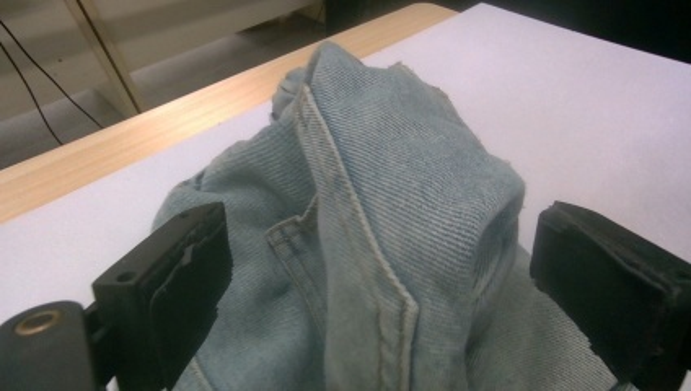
denim (x, y) = (383,214)
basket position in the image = Not in this picture
the point at (277,284) camera range (centimetres) = 15.8
